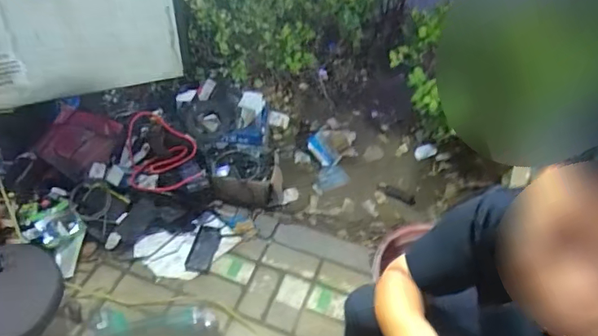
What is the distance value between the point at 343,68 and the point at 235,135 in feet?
2.422

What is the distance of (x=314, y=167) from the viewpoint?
1.908m

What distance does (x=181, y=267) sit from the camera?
154.8 cm

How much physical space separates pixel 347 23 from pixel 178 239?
97.1cm

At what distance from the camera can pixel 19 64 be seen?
4.765 ft

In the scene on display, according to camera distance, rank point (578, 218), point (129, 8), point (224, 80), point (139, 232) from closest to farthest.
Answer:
point (578, 218)
point (129, 8)
point (139, 232)
point (224, 80)

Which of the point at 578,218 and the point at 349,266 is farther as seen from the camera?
the point at 349,266

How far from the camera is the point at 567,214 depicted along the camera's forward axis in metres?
0.500

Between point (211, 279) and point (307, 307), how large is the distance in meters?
0.328

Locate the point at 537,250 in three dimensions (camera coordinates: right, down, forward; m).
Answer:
(0.262, 0.091, 0.521)

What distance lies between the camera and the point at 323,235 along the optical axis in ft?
5.507

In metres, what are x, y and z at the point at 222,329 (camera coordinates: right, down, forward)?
(-0.228, 0.477, 1.405)

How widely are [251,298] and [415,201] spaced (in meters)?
0.710

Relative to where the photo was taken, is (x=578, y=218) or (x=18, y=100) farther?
(x=18, y=100)

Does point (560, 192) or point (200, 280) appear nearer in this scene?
point (560, 192)

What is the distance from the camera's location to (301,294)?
1484mm

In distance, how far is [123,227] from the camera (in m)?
1.592

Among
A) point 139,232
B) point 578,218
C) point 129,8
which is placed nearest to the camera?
point 578,218

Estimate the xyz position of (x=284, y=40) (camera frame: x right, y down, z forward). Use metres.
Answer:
(-0.051, -0.458, 1.703)

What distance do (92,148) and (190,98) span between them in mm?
409

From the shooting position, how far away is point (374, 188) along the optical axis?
5.977 feet

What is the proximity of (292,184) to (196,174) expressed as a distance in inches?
15.58

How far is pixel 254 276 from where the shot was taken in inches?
60.86
